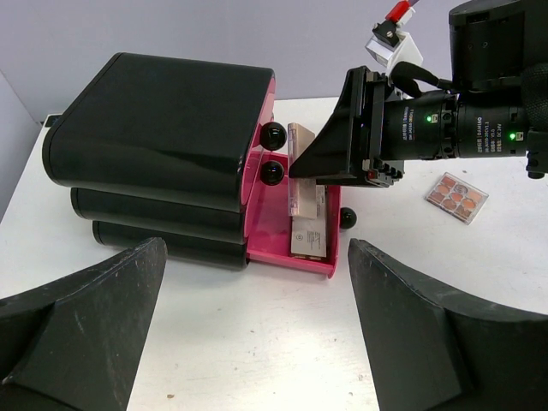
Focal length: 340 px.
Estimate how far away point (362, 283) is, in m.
0.13
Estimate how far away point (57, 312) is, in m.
0.08
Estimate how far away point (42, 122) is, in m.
0.62
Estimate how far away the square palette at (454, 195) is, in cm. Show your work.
Real span: about 6.9 cm
Edges: (436, 185), (478, 210)
Span in the image = sqrt((478 - 436)^2 + (210 - 185)^2) = 49 px
Depth = focal length * real span / span in the image = 340 * 6.9 / 49 = 47.9 cm
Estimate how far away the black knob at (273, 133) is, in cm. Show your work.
Real span: about 3.0 cm
Edges: (273, 122), (273, 151)
Span in the image = 151 - 122 = 29 px
Depth = focal length * real span / span in the image = 340 * 3.0 / 29 = 35.2 cm
